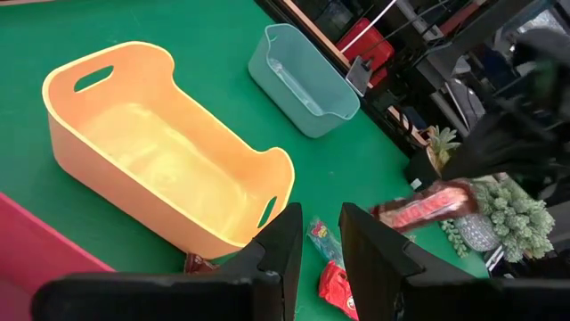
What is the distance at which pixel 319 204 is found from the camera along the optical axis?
13.14 inches

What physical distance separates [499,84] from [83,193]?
370.9 centimetres

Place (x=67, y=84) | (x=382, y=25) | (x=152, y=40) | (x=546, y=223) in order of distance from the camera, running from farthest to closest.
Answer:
(x=382, y=25) → (x=546, y=223) → (x=152, y=40) → (x=67, y=84)

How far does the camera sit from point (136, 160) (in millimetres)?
219

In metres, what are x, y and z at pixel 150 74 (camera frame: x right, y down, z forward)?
(-0.106, -0.069, 0.223)

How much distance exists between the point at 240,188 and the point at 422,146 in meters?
0.452

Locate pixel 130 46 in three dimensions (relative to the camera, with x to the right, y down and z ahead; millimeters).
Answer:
(-109, -81, 198)

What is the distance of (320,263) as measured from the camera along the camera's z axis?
0.937 ft

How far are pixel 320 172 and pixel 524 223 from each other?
0.371 meters

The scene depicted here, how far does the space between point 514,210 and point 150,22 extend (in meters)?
0.602

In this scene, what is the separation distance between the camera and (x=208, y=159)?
0.852 ft

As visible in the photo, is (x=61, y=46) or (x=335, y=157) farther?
(x=335, y=157)

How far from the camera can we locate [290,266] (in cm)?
6.5

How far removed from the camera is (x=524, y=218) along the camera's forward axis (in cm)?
47.2

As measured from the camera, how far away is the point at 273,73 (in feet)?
1.169

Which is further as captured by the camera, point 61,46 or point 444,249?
point 444,249

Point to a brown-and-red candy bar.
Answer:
[426, 207]

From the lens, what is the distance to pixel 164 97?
0.784 feet
